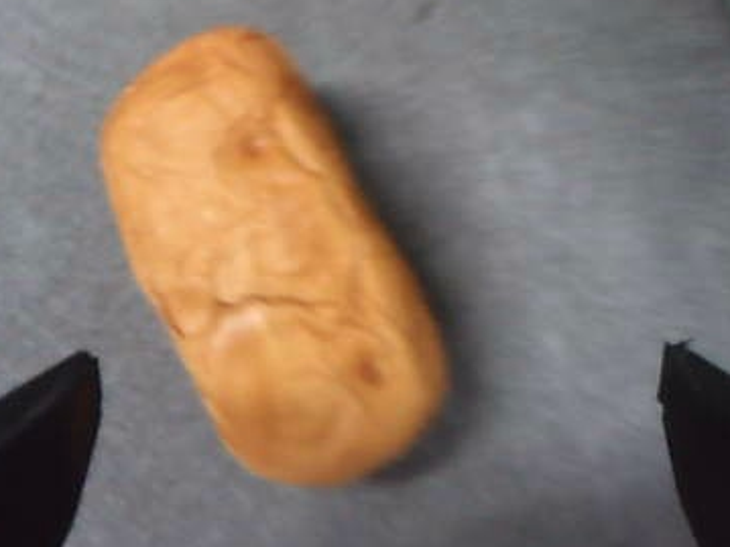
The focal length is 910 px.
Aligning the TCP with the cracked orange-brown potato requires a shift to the left.
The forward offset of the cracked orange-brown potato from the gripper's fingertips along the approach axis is 4 centimeters.
